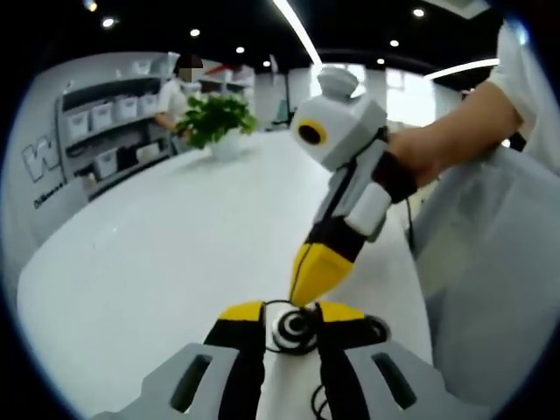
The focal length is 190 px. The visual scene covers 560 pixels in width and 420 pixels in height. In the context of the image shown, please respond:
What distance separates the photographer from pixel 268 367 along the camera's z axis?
113 mm

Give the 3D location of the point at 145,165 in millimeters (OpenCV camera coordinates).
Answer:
(-1938, -690, 1961)

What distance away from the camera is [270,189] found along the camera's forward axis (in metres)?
0.418

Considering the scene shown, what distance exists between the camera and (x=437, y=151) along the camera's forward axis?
5.16 inches

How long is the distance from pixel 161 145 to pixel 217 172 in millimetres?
2545

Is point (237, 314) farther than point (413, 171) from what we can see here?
No

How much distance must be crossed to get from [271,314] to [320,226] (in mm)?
95

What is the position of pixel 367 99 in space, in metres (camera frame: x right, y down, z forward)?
(0.068, -0.098, 0.123)

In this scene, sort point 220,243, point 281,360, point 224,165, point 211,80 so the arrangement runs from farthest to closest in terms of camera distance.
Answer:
1. point 211,80
2. point 224,165
3. point 220,243
4. point 281,360

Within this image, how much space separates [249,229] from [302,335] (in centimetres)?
19.1

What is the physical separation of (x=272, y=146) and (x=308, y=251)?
894mm

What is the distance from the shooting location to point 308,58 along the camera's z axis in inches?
144.43

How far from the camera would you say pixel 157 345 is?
116 mm

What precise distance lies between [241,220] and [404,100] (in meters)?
5.344

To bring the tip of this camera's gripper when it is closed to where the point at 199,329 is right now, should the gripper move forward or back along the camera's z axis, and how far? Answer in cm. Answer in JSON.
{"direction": "forward", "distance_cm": 2.5}

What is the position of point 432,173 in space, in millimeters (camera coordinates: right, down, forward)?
(150, -43, 145)

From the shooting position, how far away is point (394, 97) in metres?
3.502

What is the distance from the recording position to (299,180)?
456 millimetres

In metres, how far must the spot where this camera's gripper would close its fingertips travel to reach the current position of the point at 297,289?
0.010

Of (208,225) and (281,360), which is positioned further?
(208,225)

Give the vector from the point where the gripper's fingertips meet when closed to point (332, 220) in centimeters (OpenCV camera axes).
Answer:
(2.9, -5.5, 1.1)

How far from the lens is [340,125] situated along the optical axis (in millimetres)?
127

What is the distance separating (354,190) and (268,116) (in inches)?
199.77

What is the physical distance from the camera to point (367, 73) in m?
3.445

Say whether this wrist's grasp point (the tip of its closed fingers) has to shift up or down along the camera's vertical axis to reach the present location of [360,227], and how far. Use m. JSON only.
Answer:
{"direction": "up", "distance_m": 0.051}

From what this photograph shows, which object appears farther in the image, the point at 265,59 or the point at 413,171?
the point at 265,59

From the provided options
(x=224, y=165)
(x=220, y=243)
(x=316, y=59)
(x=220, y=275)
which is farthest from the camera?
(x=316, y=59)
